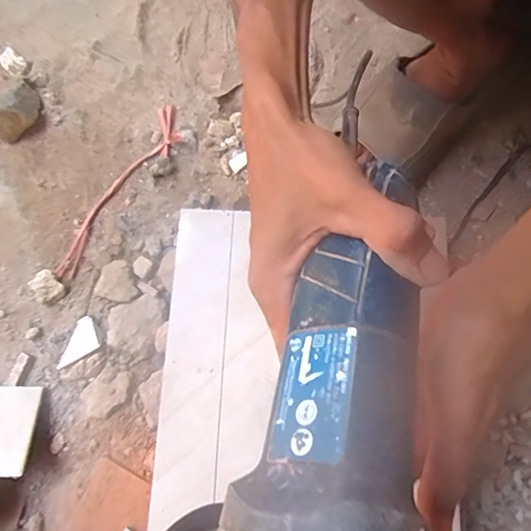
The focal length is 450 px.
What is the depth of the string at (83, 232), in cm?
56.9
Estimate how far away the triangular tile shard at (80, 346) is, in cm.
53.5
